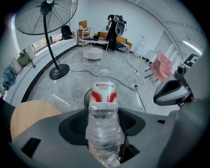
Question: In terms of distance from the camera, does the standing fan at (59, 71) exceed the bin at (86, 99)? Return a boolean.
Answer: true

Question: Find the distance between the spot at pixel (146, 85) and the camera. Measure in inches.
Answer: Depth: 38.4 inches.

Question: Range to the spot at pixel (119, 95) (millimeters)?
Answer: The spot at pixel (119, 95) sits about 690 millimeters away.

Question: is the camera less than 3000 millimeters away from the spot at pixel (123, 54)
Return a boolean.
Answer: true

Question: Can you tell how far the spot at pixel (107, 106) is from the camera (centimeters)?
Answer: I'd say 8.0 centimeters.

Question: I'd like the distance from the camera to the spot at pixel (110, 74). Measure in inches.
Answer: I'd say 35.6 inches.

